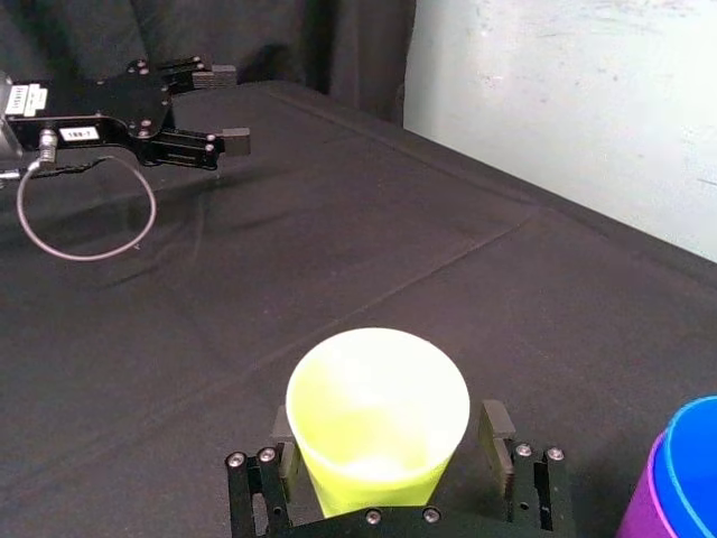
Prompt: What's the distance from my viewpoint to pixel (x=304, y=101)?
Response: 686 millimetres from the camera.

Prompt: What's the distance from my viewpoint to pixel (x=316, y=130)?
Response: 585 millimetres from the camera.

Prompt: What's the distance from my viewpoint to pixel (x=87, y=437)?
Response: 237 millimetres from the camera.

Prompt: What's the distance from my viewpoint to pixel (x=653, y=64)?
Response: 550 millimetres from the camera.

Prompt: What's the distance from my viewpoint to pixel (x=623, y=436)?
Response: 230 millimetres from the camera.

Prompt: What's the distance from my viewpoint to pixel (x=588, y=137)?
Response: 652 millimetres from the camera.

